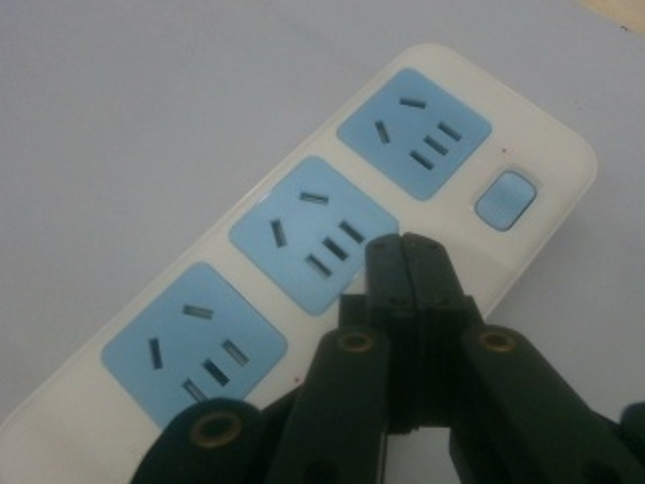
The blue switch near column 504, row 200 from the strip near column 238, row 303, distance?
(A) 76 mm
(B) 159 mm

(A)

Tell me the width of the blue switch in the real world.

12 mm.

